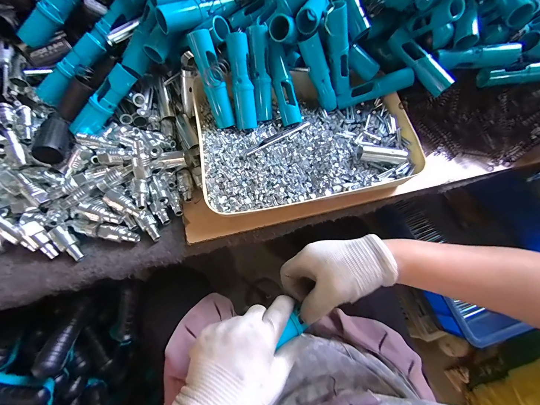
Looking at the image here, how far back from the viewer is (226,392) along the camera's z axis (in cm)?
20.1

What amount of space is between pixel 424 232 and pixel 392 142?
1.456 ft

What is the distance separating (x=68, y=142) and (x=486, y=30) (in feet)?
2.201

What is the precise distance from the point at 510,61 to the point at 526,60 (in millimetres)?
40

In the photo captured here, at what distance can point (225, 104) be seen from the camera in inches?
13.43

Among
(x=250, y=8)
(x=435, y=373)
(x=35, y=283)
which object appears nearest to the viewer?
(x=35, y=283)

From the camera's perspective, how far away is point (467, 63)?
1.216 feet

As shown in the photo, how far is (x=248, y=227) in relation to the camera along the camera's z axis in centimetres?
34.6

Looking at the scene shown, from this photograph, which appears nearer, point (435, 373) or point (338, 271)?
point (338, 271)

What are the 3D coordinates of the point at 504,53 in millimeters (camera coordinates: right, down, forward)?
(354, -225, 359)

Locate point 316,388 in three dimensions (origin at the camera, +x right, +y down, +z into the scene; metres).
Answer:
(0.067, 0.269, 0.347)

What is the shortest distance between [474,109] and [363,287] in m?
0.380

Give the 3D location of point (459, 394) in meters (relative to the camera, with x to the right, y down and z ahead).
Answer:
(0.596, 0.604, 0.750)

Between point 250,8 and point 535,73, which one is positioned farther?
point 535,73

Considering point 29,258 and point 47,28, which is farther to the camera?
point 47,28

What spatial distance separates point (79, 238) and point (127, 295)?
156 mm

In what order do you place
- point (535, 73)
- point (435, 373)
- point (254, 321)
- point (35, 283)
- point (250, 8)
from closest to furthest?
1. point (254, 321)
2. point (35, 283)
3. point (250, 8)
4. point (535, 73)
5. point (435, 373)

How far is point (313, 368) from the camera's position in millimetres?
386

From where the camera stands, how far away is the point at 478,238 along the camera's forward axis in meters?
0.646

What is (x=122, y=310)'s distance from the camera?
42.6 cm

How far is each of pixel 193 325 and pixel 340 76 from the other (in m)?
0.480

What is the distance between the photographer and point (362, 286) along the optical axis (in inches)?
9.31

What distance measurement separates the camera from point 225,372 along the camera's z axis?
207mm
